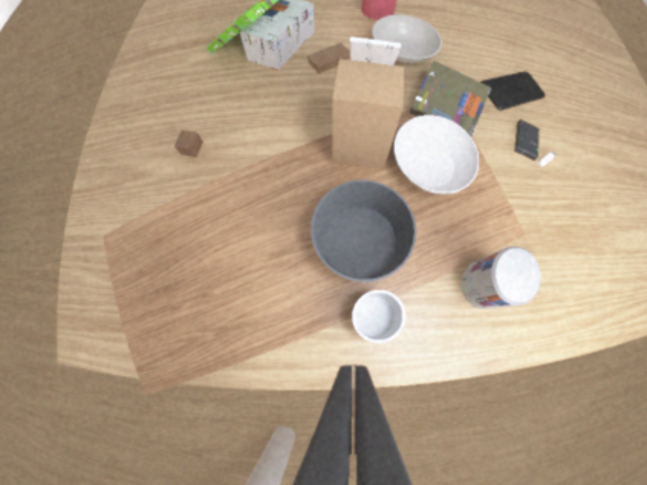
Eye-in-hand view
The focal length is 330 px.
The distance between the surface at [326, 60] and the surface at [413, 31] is 20.5 cm.
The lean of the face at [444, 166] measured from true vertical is 89°.
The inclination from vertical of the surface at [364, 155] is 0°.
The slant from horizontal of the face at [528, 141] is 1°.
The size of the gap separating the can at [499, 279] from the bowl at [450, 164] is 10.3 cm.
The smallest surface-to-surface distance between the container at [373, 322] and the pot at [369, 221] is 1.3 cm.
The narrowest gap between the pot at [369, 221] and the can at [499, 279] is 9.4 cm.
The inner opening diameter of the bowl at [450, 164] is 13.2 cm.
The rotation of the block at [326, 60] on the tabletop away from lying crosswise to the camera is 32°.
